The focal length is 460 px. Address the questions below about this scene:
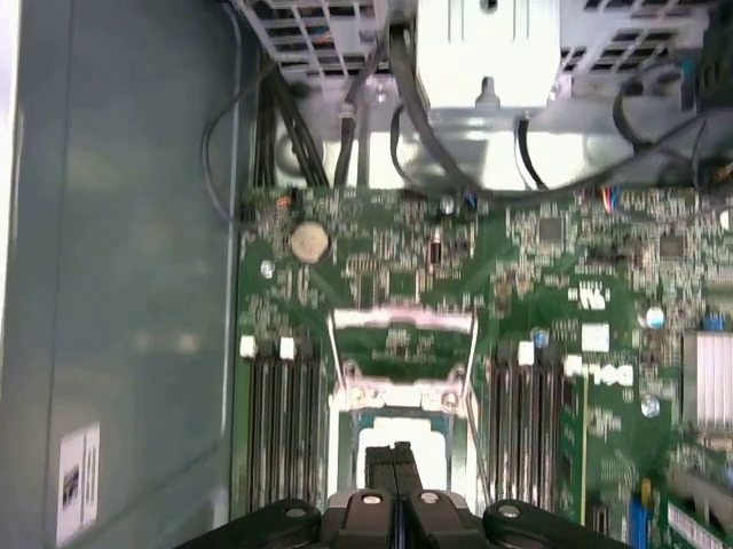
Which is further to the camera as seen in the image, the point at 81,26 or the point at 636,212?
the point at 636,212

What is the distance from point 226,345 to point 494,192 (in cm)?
16.2

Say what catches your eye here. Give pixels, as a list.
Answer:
- thin silver window-frame cover [401, 312]

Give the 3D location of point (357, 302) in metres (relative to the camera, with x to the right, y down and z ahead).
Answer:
(-0.003, 0.012, 0.238)

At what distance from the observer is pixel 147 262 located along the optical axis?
16.5 centimetres

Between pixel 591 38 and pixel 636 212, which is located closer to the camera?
pixel 591 38

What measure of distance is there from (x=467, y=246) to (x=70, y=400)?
0.588 ft

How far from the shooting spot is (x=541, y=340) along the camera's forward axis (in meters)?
0.220

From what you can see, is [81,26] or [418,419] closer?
[81,26]

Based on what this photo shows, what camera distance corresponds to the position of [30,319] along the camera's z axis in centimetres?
11.3

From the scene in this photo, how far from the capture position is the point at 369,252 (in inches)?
9.40

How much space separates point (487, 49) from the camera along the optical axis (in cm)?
15.4

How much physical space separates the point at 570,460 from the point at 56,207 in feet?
0.717

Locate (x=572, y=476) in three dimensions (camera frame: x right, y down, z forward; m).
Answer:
(0.093, 0.089, 0.202)

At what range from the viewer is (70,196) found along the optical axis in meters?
0.124

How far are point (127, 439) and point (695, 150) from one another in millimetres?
274

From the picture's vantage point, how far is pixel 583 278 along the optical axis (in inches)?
8.91

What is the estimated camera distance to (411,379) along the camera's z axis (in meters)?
0.233
